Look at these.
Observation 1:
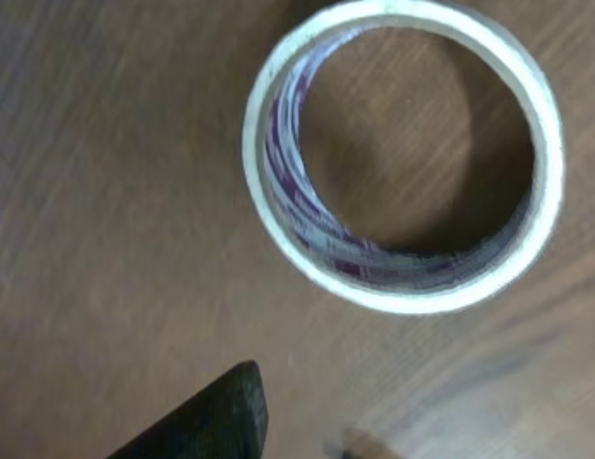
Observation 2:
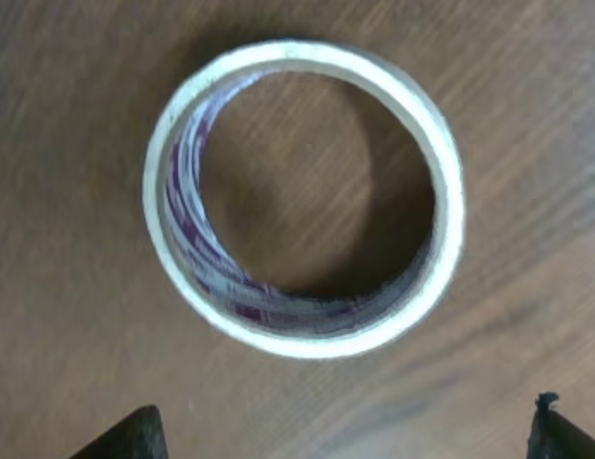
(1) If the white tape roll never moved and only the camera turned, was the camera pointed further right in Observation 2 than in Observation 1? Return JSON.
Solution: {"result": "yes"}
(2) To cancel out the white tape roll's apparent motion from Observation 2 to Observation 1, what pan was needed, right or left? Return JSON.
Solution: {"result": "right"}
